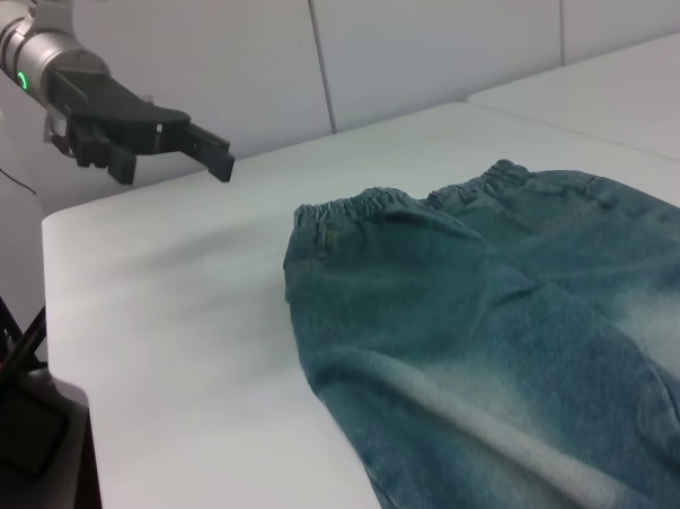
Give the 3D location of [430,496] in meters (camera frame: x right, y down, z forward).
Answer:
(0.042, 0.113, 0.319)

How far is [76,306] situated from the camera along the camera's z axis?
0.604 m

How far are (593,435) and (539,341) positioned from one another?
0.213ft

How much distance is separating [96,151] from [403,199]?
25.3 cm

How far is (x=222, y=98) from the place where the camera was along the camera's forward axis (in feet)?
2.932

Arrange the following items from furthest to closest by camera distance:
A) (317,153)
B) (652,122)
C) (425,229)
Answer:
(317,153)
(652,122)
(425,229)

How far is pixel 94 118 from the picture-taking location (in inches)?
18.63

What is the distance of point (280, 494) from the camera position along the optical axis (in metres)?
0.355

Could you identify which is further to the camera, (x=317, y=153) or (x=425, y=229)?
(x=317, y=153)

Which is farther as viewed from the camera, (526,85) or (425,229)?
(526,85)

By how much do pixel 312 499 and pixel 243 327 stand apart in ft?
0.639

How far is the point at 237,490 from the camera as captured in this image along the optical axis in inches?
14.32

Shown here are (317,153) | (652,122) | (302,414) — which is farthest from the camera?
(317,153)

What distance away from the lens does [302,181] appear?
2.625 ft

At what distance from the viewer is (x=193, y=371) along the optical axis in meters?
0.478

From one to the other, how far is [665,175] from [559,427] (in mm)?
383

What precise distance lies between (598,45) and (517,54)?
0.148 metres

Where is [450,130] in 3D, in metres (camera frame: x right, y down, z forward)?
(0.143, -0.161, 0.880)

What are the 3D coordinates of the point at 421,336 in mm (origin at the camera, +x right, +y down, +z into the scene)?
(53, 54, 447)

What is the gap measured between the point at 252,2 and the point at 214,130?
16.6 cm

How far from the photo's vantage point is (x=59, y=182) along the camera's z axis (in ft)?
2.852

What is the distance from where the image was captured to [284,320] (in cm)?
51.7

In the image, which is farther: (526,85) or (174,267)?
(526,85)
